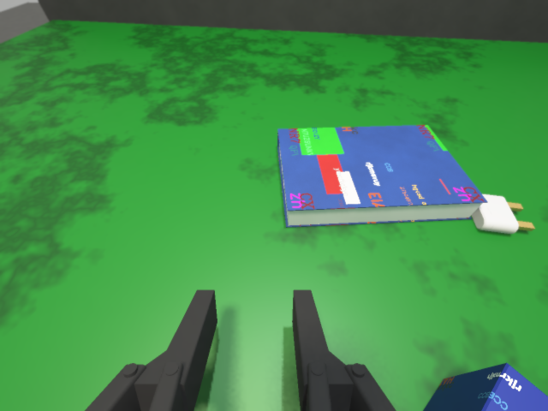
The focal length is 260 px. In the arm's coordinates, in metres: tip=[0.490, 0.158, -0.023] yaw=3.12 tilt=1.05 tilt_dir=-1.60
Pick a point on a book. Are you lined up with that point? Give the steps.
Book: at (371, 176)
Where the gripper would land if lowered straight down: (257, 327)
Offset right in the picture ≈ 0.101 m
Offset up in the picture ≈ 0.123 m
Picture right, in the arm's axes = (cos(yaw), sin(yaw)) = (cos(3.12), sin(3.12)) = (-1.000, 0.022)
Picture up, in the arm's axes = (-sin(yaw), cos(yaw)) = (-0.022, -1.000)
Move = offset right × picture right + offset up × picture up = 0.101 × (-1.000, 0.022) + 0.123 × (-0.022, -1.000) = (-0.104, -0.121) m
Target = tip + move = (0.490, 0.158) + (-0.104, -0.121) = (0.386, 0.037) m
Length of the move = √((-0.104)² + (-0.121)²) = 0.160 m
Lined up (within 0.02 m)? 0.160 ≥ 0.02, so no
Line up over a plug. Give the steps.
Plug: at (499, 216)
Where the gripper would land if lowered straight down: (257, 327)
Offset right in the picture ≈ 0.207 m
Offset up in the picture ≈ 0.086 m
Picture right, in the arm's axes = (cos(yaw), sin(yaw)) = (cos(3.12), sin(3.12)) = (-1.000, 0.022)
Picture up, in the arm's axes = (-sin(yaw), cos(yaw)) = (-0.022, -1.000)
Move = offset right × picture right + offset up × picture up = 0.207 × (-1.000, 0.022) + 0.086 × (-0.022, -1.000) = (-0.209, -0.081) m
Target = tip + move = (0.490, 0.158) + (-0.209, -0.081) = (0.281, 0.077) m
Length of the move = √((-0.209)² + (-0.081)²) = 0.224 m
Lined up before moving (within 0.02 m)? 0.224 ≥ 0.02, so no
